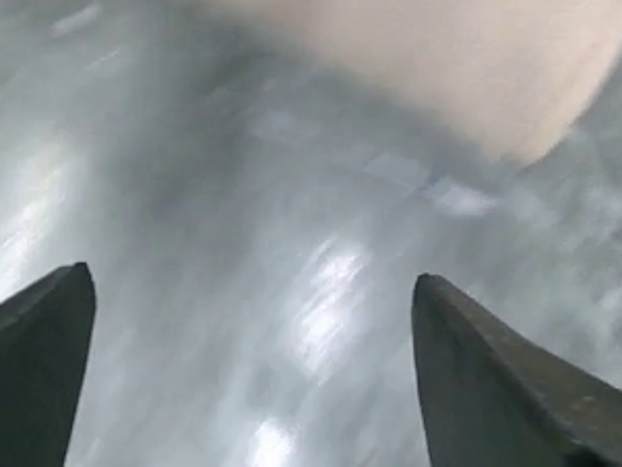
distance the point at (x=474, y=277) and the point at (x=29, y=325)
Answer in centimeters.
roughly 19.5 centimeters
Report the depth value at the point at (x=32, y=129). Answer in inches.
roughly 9.9 inches
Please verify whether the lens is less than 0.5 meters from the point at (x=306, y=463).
yes
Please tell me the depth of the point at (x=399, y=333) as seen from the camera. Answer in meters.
roughly 0.282 meters
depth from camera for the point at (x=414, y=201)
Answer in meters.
roughly 0.276 meters
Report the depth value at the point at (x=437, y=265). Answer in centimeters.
roughly 28.1 centimeters
